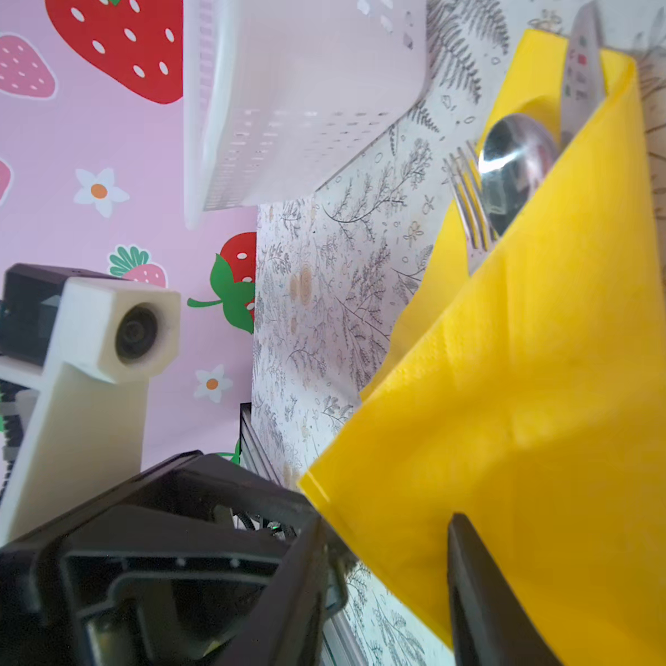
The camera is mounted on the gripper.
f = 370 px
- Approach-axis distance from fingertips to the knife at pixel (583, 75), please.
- Approximately 7.9 cm.
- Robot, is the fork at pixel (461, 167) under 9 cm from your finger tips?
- No.
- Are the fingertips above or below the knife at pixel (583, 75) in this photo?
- Below.
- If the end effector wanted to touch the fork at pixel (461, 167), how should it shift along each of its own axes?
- Right: 3.7 cm, then up: 7.0 cm, then forward: 12.5 cm.
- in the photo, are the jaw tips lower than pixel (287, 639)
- No.
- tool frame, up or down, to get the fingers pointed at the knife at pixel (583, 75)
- Up.
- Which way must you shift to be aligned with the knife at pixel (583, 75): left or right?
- Right.
